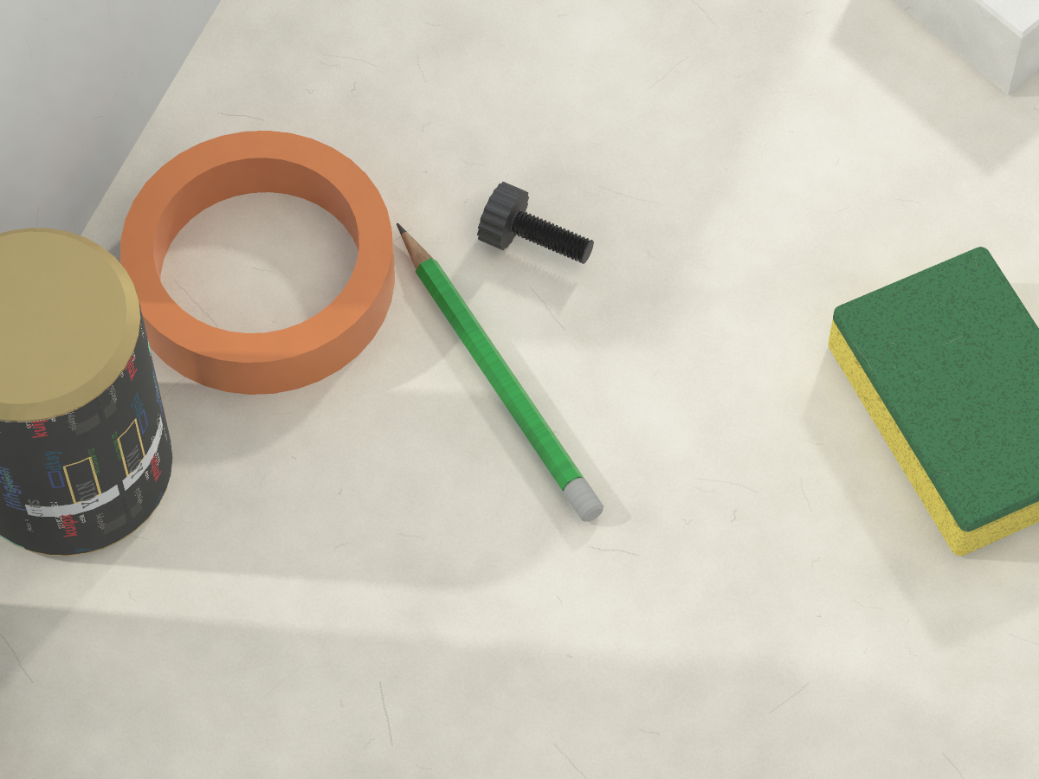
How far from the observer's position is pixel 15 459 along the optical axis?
3.250 feet

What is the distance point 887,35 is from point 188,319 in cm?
30.2

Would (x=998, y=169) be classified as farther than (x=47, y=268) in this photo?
Yes

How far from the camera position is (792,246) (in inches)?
44.16

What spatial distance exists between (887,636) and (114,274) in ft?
0.977

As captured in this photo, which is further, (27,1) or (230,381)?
(230,381)

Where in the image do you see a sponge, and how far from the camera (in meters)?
(951,392), 1.061 meters

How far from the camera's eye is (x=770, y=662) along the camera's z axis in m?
1.039

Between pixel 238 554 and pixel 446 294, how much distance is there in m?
0.126

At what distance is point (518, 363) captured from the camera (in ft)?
3.600

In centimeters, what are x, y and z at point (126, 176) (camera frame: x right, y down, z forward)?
(-15.0, -8.2, 113.8)

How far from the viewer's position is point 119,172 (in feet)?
3.735

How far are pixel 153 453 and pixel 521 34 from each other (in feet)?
0.805

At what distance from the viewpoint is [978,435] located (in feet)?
3.452

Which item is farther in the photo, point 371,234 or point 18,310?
point 371,234

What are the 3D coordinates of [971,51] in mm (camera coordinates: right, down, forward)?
(175, -131, 1154)

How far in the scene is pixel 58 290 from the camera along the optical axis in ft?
3.232

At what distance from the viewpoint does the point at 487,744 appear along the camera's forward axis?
1025 millimetres
